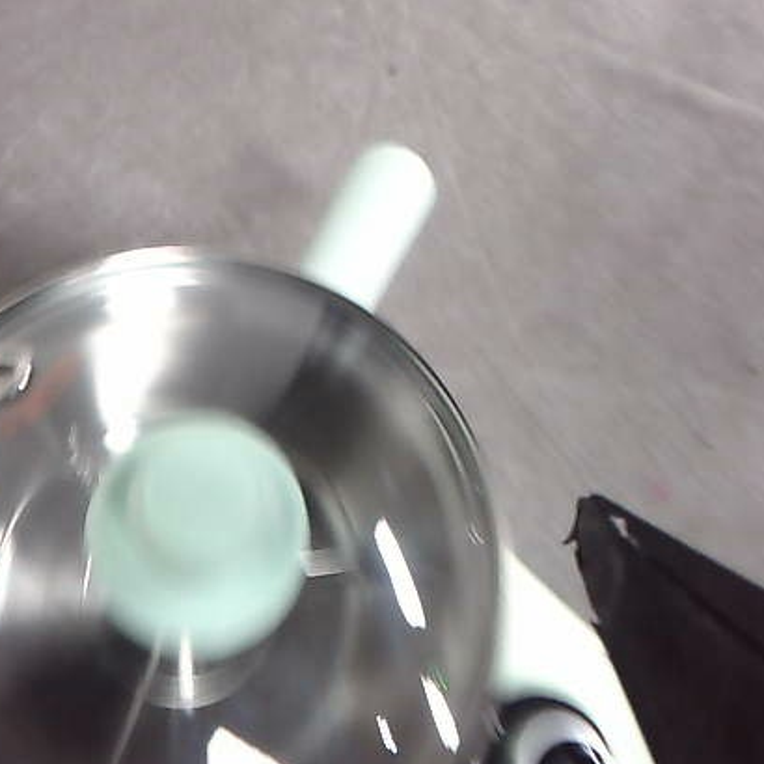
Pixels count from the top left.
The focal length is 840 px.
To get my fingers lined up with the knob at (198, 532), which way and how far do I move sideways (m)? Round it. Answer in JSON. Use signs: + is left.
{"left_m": 0.02}

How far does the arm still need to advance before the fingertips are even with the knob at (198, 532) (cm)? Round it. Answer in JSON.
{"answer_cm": 4}

